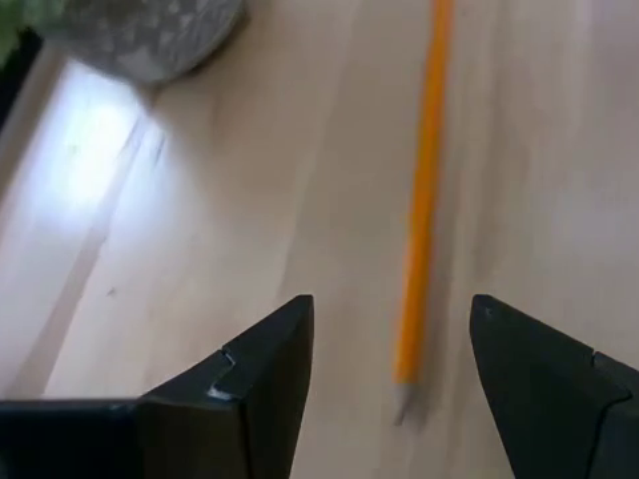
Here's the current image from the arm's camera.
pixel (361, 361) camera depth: 13.8 cm
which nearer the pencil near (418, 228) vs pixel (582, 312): pixel (582, 312)
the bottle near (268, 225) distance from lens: not found
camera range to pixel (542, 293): 12.3 cm
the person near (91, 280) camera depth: no person in view
